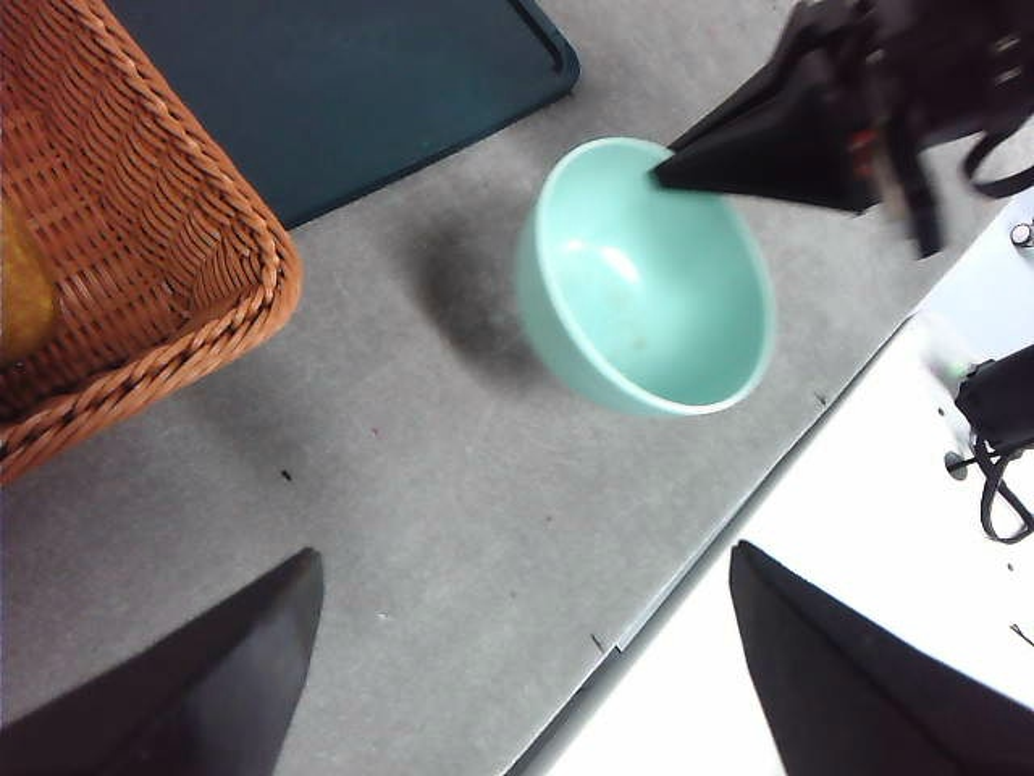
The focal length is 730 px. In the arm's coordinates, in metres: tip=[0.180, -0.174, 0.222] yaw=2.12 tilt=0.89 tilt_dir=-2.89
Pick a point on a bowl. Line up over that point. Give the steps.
Bowl: at (645, 275)
Spot straight below the gripper: (356, 685)
Error right in the picture ≈ 0.117 m
Error up in the picture ≈ 0.193 m
Picture right, in the arm's axes = (cos(yaw), sin(yaw)) = (cos(2.12), sin(2.12)) = (-0.522, 0.853)
Picture up, in the arm's axes = (-sin(yaw), cos(yaw)) = (-0.853, -0.522)
Move = error right * picture right + error up * picture up = 0.117 * (-0.522, 0.853) + 0.193 * (-0.853, -0.522) = (-0.226, -0.001) m
New position = tip + move = (0.180, -0.174) + (-0.226, -0.001) = (-0.046, -0.175) m
Distance to move = sqrt((-0.226)^2 + (-0.001)^2) = 0.226 m
Lined up to begin with (within 0.02 m)? 0.226 >= 0.02, so no
